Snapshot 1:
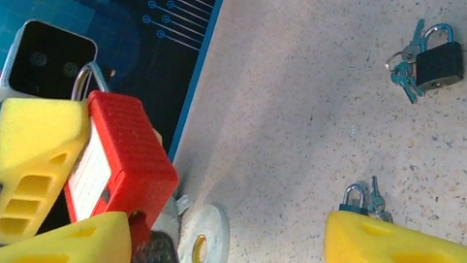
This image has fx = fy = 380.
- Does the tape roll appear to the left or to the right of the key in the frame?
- Left.
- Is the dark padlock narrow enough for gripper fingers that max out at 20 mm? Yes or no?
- No.
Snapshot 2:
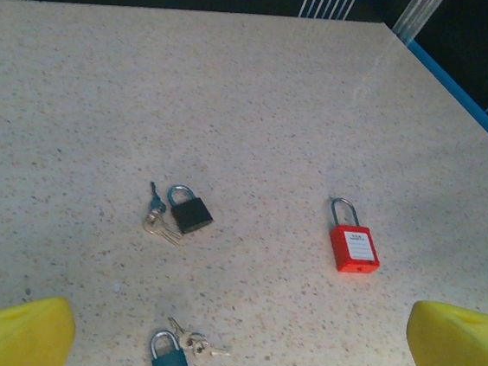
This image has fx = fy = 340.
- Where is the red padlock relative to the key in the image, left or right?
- Right.
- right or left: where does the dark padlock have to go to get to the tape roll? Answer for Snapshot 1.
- Left.
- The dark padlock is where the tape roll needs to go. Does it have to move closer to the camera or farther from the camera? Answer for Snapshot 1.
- Closer.
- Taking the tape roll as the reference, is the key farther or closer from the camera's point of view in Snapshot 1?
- Closer.
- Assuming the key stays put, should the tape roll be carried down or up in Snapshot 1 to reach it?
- Up.
